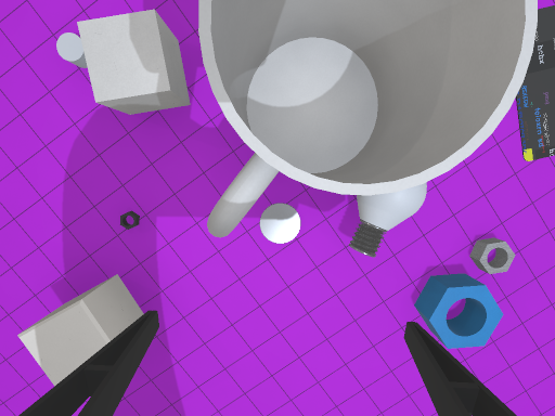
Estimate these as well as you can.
The distance from the camera to the cube at (133, 63) is 5.8 in.
The estimated depth of the block at (80, 328) from the camera is 6.3 in.
In this image, the depth of the bulb at (384, 216) is roughly 6.5 in.
